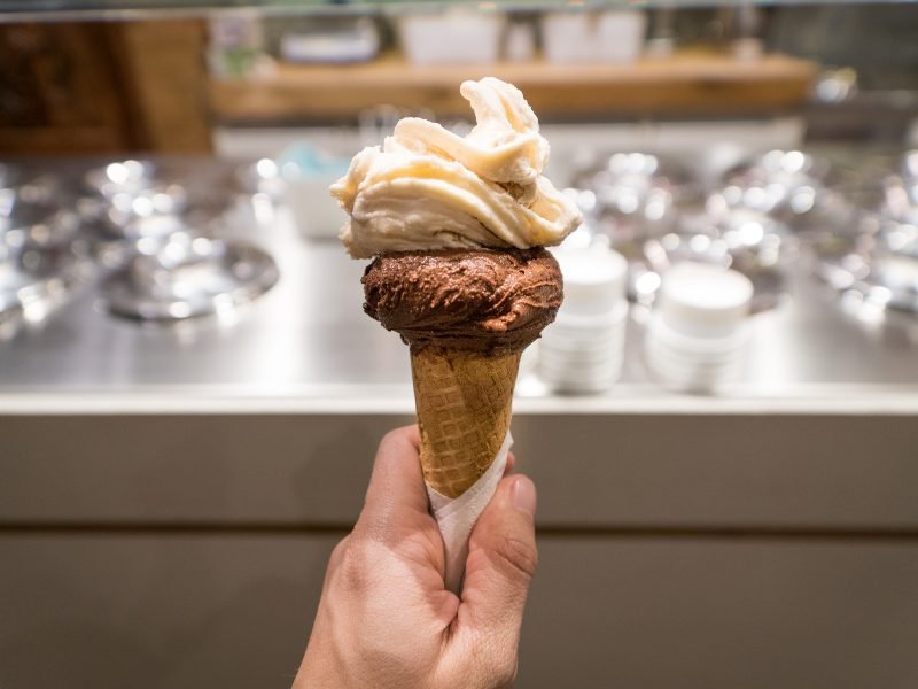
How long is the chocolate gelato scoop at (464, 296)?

about 7 cm

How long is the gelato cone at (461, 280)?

about 18 cm

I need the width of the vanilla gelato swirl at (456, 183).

about 7 cm

